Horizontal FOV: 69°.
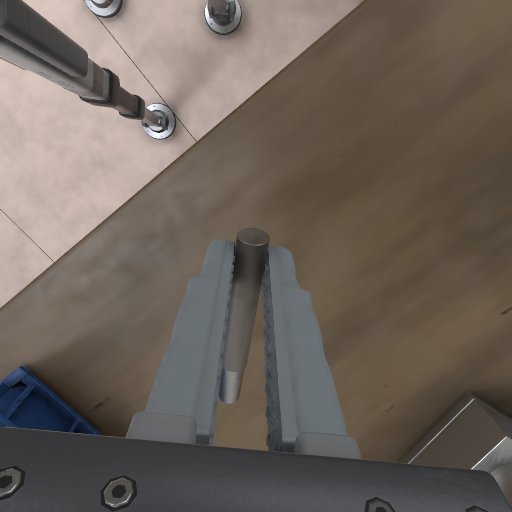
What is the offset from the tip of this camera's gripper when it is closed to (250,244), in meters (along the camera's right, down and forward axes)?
(0.001, -0.006, -0.019)

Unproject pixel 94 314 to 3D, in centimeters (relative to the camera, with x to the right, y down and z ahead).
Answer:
(-11.3, 4.1, 26.0)

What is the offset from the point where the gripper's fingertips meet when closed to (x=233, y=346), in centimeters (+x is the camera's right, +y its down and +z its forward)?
(-0.8, 4.3, 1.6)

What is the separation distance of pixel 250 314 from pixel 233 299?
0.45 inches

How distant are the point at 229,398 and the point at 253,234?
0.105 m

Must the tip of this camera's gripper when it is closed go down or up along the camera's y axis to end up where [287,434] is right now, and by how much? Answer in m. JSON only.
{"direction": "down", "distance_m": 0.035}

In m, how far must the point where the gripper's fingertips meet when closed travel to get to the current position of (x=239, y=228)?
0.077

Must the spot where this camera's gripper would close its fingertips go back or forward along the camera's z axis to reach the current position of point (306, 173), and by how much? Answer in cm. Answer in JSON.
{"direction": "forward", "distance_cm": 6.4}

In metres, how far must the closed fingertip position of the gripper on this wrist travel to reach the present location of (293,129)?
0.100

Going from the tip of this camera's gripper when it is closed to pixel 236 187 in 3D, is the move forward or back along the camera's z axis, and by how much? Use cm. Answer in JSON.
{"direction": "forward", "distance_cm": 6.6}

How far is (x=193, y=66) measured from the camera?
102.2 cm

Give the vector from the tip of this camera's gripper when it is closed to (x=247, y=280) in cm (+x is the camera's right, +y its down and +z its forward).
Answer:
(-0.1, 0.9, -0.8)

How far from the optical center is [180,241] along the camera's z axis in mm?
245

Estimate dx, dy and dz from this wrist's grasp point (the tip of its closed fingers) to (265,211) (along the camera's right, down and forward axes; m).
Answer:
(0.009, -0.031, 0.071)

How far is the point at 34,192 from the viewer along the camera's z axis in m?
1.119

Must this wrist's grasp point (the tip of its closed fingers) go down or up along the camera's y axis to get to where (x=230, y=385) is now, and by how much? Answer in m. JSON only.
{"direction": "down", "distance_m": 0.069}

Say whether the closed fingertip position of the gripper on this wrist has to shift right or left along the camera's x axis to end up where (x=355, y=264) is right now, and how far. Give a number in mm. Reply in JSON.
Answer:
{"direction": "right", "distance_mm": 71}

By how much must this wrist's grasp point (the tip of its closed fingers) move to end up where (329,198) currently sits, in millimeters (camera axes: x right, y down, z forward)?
(50, -39, 69)

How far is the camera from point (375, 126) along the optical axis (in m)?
0.225
